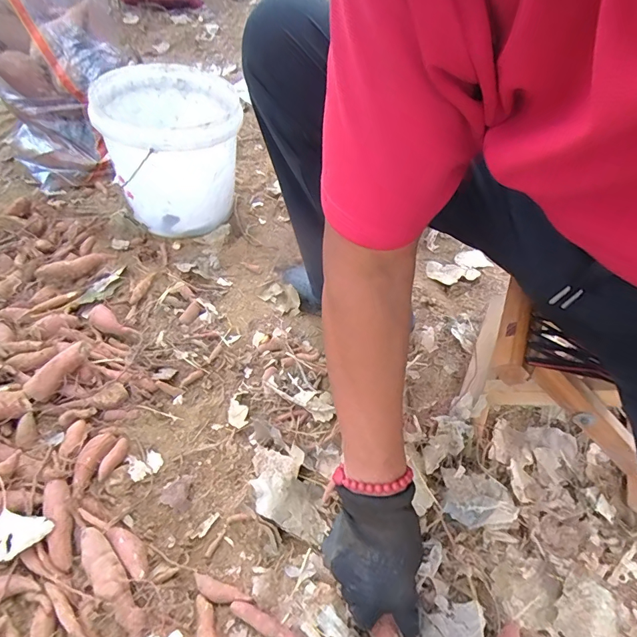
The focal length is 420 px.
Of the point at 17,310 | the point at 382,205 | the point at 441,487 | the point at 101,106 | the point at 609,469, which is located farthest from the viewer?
the point at 101,106

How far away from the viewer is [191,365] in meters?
0.604

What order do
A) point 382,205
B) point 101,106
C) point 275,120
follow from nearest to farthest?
point 382,205 < point 275,120 < point 101,106

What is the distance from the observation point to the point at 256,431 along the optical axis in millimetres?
536

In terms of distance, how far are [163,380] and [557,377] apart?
1.637 feet

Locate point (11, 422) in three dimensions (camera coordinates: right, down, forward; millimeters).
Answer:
(-375, 127, 508)

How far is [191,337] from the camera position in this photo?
2.074ft

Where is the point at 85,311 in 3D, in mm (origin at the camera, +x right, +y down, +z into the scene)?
(-354, -11, 631)

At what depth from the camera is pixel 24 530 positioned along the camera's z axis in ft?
1.349

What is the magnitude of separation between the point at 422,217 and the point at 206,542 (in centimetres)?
40.8

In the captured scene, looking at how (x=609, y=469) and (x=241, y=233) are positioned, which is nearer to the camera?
(x=609, y=469)

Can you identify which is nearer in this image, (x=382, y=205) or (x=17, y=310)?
(x=382, y=205)

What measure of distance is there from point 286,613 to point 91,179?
3.043 ft

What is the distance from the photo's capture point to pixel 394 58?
20.1 centimetres

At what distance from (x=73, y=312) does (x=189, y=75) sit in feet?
1.660

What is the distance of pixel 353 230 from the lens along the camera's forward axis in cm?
28.0

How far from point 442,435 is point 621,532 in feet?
0.754

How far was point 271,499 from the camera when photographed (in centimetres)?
45.5

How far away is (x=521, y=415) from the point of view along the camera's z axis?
589 millimetres

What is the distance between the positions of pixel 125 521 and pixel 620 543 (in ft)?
1.800

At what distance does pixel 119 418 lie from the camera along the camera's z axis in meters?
0.534

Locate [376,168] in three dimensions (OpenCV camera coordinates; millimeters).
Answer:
(34, -88, 245)

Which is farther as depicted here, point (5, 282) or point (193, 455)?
point (5, 282)
